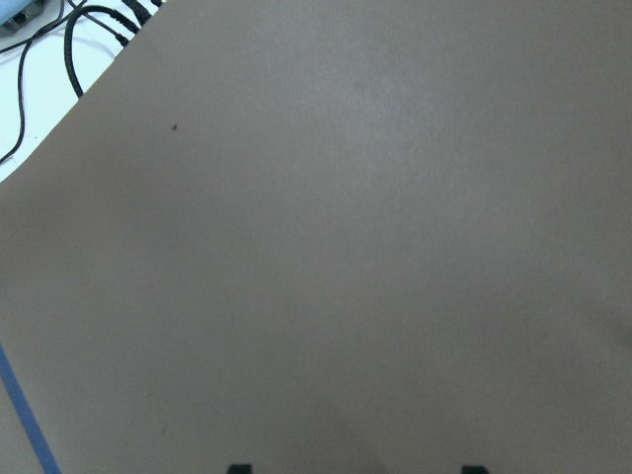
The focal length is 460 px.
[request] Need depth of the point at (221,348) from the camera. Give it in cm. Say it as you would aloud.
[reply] Twenty-five centimetres.
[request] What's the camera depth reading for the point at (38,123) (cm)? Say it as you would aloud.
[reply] Forty-eight centimetres.
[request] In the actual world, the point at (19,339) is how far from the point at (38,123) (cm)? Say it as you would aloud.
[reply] Twenty-eight centimetres.
